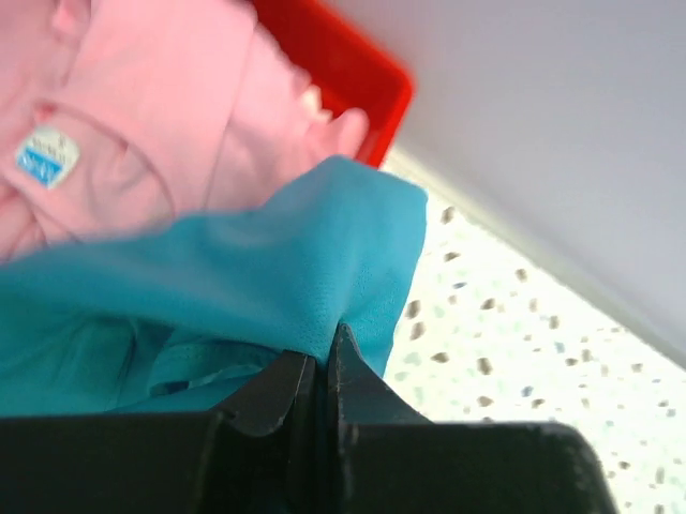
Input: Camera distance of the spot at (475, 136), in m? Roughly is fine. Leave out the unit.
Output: 0.42
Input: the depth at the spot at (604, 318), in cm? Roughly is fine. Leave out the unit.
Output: 57
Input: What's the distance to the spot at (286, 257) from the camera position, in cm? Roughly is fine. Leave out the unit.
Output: 15
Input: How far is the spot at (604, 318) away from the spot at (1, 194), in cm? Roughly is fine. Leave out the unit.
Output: 65
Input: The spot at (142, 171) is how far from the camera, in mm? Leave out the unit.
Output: 254
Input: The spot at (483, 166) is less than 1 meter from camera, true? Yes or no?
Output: yes
